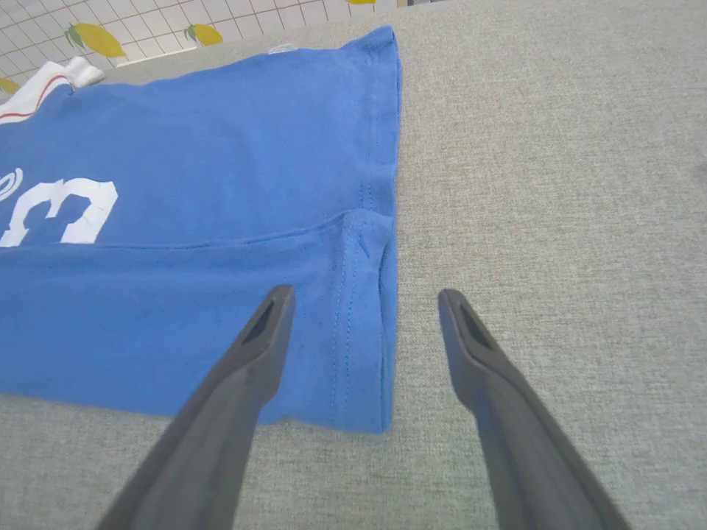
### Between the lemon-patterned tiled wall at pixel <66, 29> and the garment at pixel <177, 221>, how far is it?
It comes to 953 mm.

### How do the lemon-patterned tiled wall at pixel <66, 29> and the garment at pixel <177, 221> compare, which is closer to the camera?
Pretty sure it's the garment.

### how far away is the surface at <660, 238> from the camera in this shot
About 153 mm from the camera.

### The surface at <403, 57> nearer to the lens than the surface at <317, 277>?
no

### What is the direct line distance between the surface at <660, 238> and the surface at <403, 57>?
Around 196 mm.

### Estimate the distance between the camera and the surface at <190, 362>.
165 mm, roughly.

